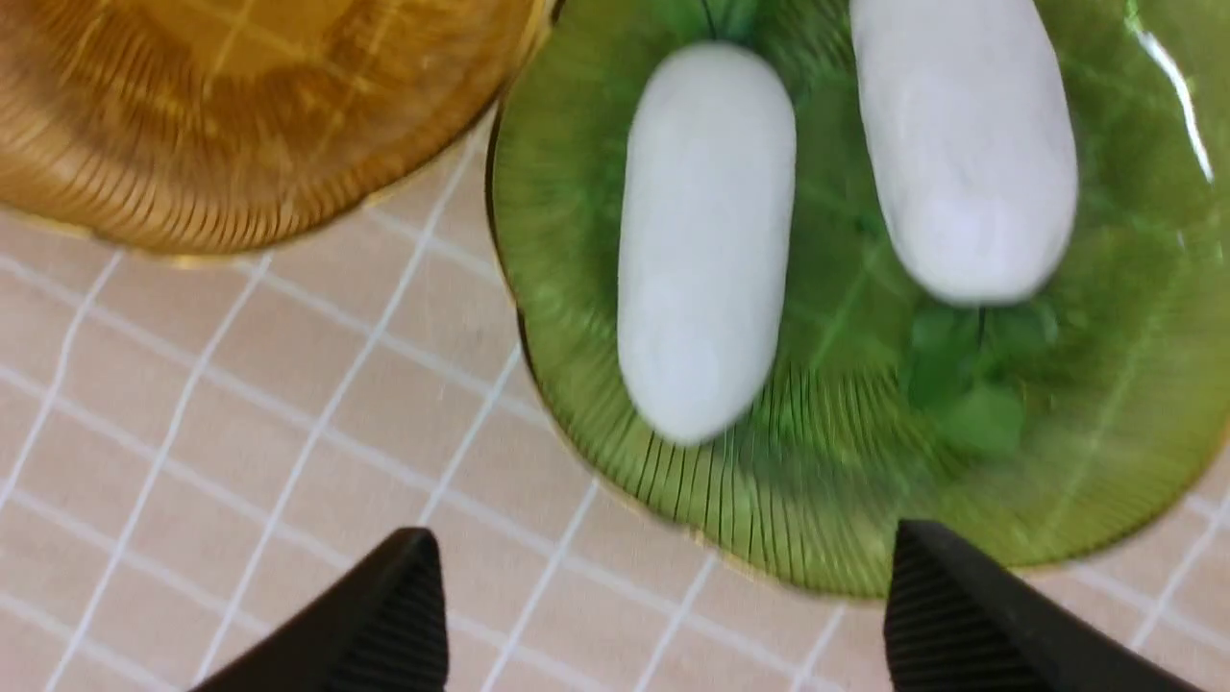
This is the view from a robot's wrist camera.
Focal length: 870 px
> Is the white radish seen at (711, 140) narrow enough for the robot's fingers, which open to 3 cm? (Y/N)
N
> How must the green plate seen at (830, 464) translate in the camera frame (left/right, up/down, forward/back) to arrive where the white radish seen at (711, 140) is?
Left: 4.7 cm, up: 10.2 cm, back: 5.1 cm
